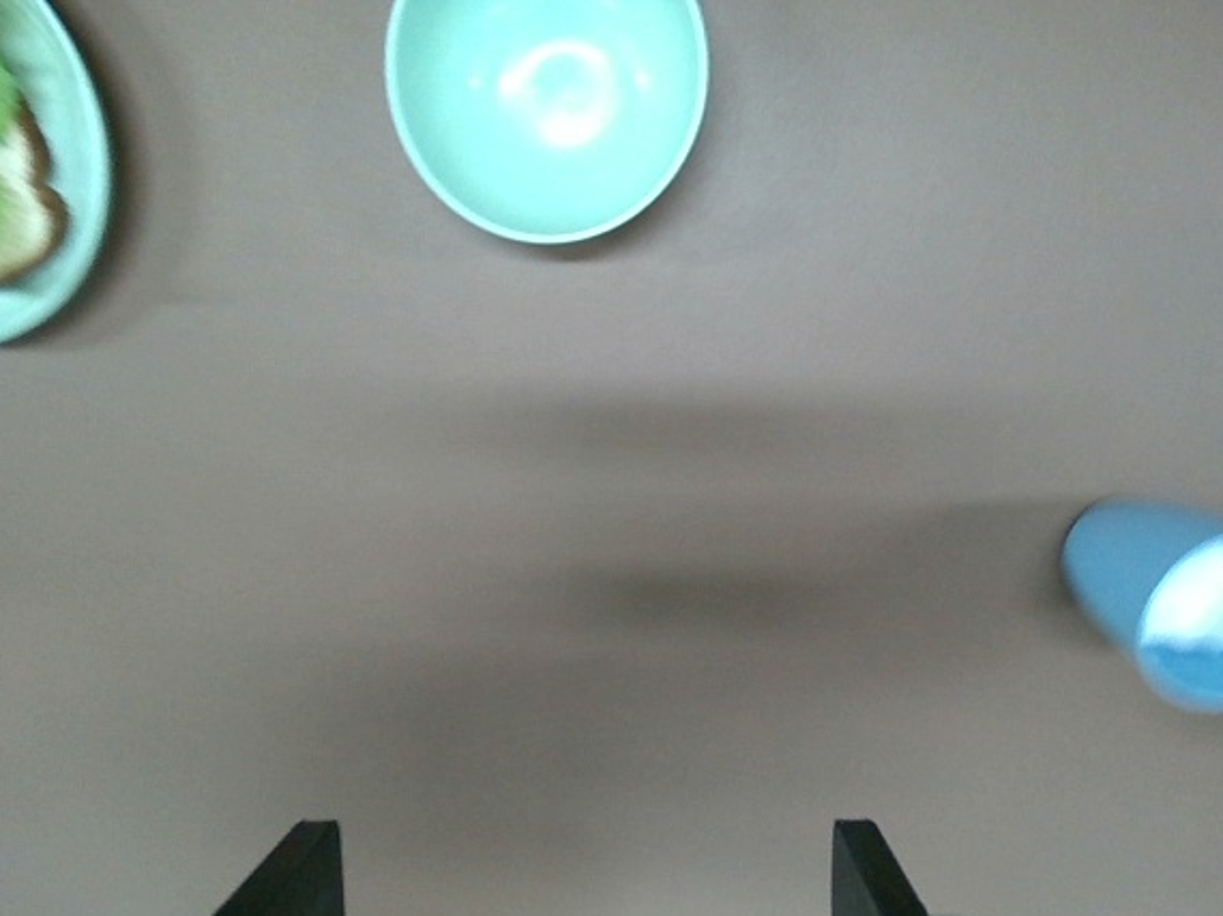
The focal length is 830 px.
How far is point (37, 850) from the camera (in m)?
0.53
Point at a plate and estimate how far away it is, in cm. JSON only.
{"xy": [546, 116], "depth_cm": 38.8}
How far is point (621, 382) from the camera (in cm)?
43.0
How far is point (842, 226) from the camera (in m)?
0.40
